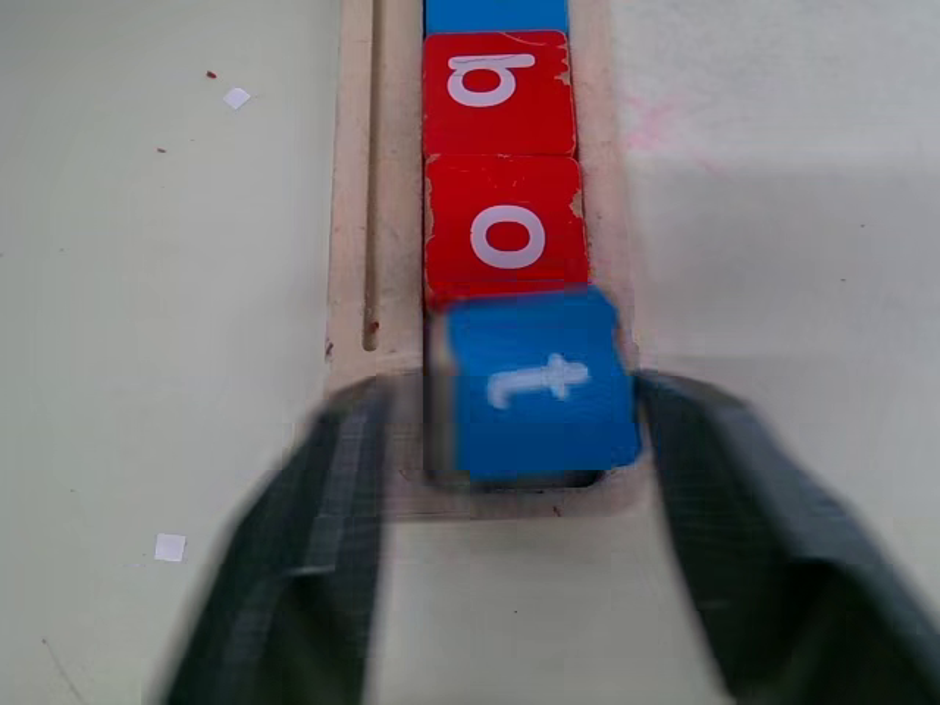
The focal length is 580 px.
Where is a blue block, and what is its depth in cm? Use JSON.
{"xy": [544, 388], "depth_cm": 9.8}
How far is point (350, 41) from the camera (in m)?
0.13
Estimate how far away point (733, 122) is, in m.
0.13
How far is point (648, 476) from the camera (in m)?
0.11
